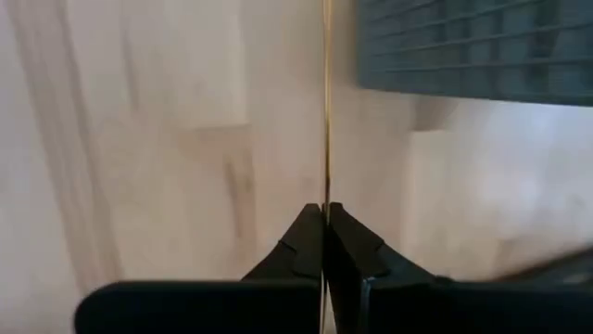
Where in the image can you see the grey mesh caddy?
[473, 46]

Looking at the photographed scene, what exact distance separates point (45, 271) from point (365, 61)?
24.8cm

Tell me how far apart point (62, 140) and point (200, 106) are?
0.080 meters

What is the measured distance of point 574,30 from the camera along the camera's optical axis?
0.329 feet

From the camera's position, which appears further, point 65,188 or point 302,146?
point 302,146

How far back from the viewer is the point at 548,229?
0.367 metres

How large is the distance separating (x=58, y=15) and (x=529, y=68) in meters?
0.224

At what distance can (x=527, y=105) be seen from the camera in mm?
302

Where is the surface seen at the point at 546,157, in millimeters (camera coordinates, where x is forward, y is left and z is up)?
(332, -277, 10)

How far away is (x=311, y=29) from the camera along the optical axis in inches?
8.19

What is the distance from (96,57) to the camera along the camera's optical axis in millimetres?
170

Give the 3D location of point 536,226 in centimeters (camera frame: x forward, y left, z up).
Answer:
(35.6, -28.5, -7.2)

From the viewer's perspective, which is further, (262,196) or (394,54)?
(262,196)

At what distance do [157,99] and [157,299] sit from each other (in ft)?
0.575

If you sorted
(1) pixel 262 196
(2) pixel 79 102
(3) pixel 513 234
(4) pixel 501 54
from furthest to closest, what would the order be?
1. (3) pixel 513 234
2. (1) pixel 262 196
3. (2) pixel 79 102
4. (4) pixel 501 54

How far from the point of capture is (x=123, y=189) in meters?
0.188

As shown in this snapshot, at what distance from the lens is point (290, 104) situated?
0.215 meters

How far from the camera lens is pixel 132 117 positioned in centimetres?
18.2
